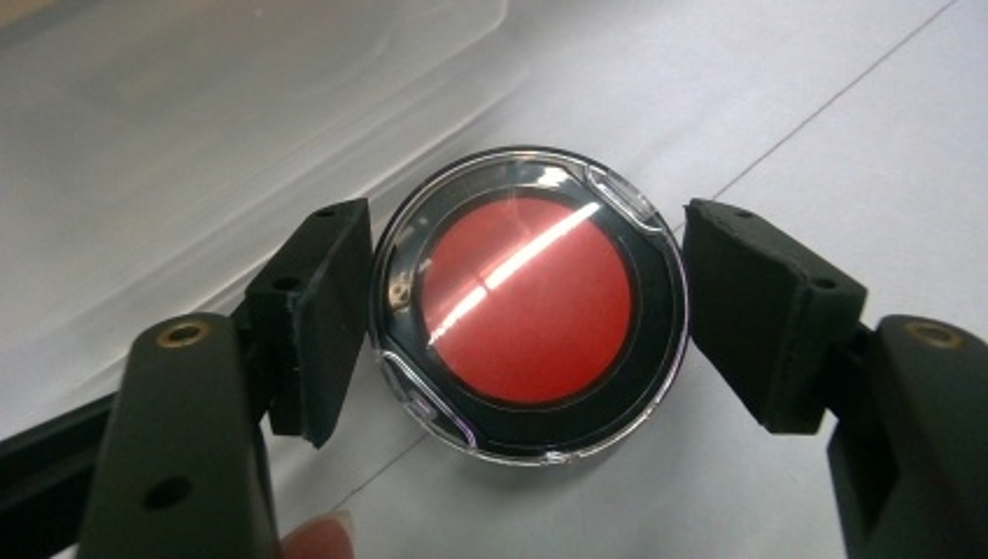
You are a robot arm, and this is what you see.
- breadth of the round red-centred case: 5.4 cm
